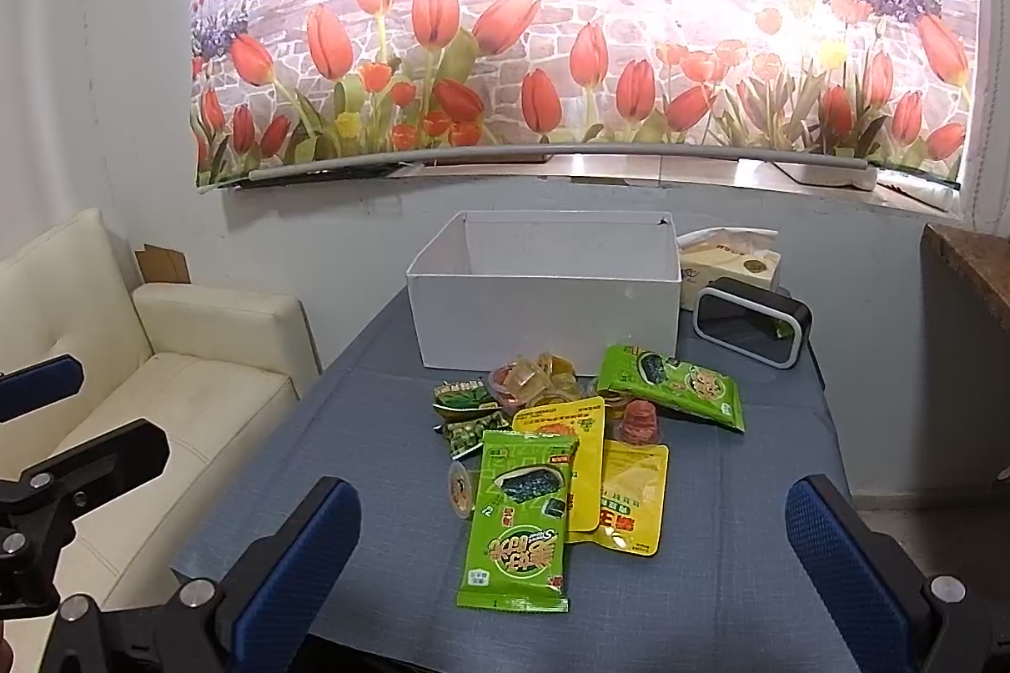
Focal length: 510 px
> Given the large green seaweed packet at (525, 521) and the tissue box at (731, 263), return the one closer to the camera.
The large green seaweed packet.
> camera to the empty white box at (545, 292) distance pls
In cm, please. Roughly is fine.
51 cm.
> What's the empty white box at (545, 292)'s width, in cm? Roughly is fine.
28 cm.
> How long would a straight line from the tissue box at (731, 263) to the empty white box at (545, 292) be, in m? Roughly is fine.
0.26 m.
